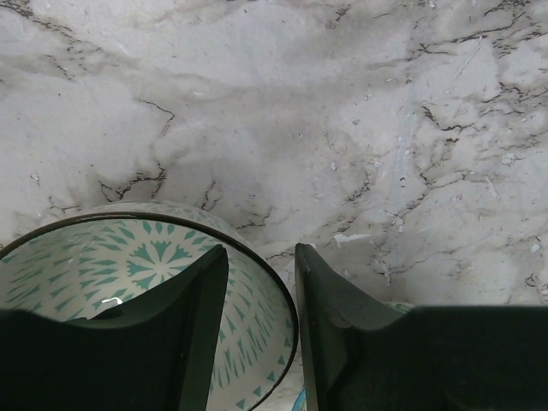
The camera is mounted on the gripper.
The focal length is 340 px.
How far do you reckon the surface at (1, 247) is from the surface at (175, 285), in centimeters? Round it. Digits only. 12
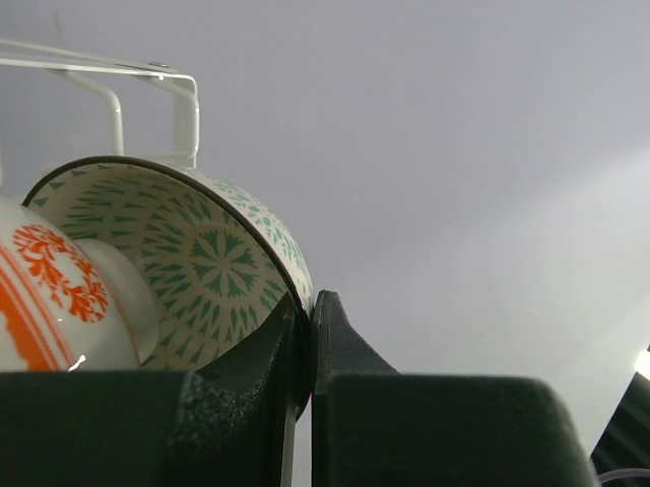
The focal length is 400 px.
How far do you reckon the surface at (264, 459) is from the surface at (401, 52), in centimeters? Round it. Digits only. 45
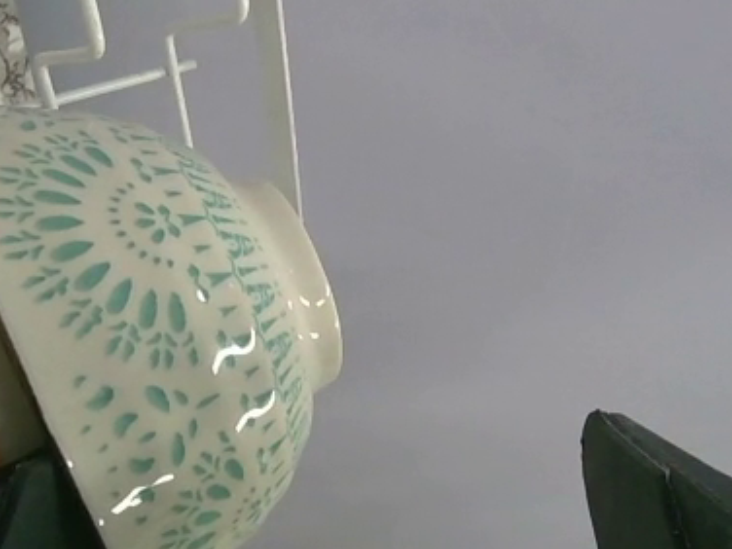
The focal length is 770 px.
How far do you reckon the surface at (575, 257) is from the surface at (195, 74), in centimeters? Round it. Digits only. 26
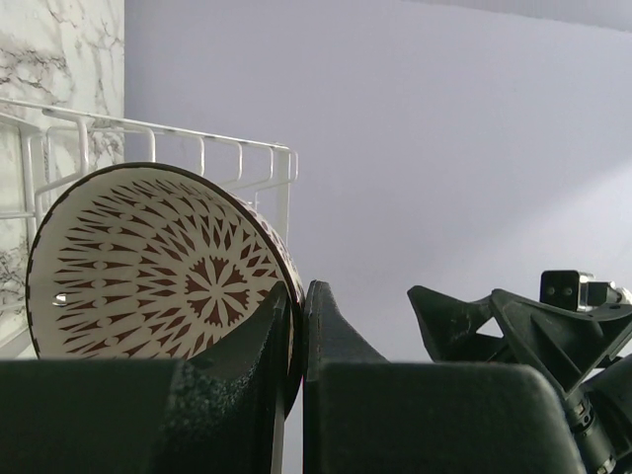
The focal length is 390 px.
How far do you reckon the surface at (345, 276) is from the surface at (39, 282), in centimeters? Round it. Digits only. 51
